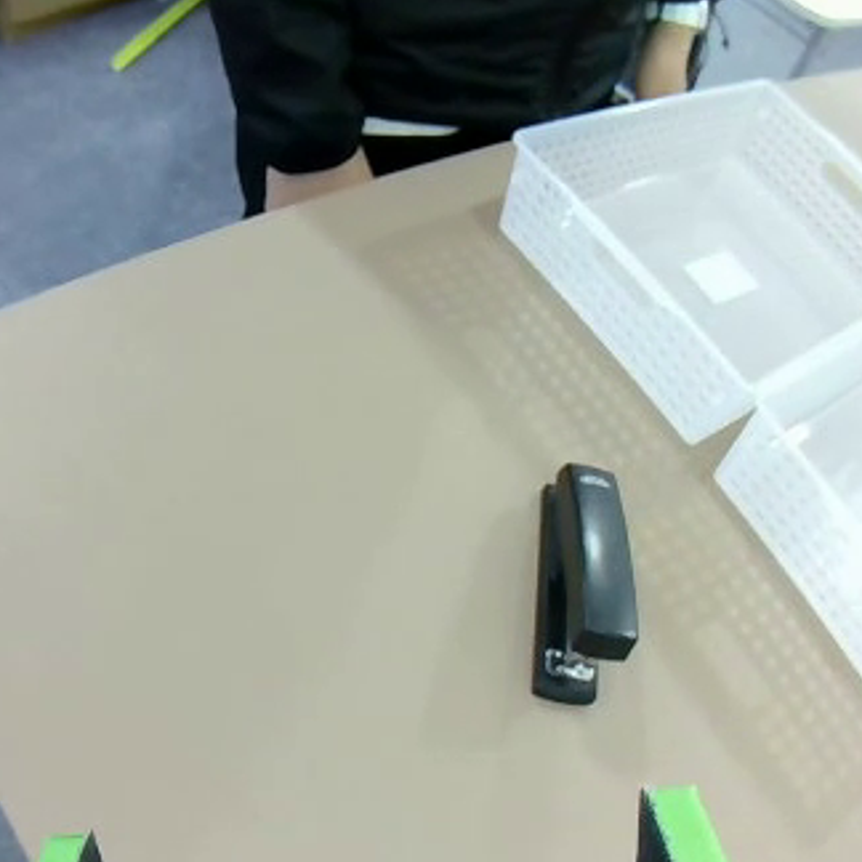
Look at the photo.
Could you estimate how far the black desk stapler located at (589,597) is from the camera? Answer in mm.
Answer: 421mm
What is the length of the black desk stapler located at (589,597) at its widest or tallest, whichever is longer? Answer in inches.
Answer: 4.6in
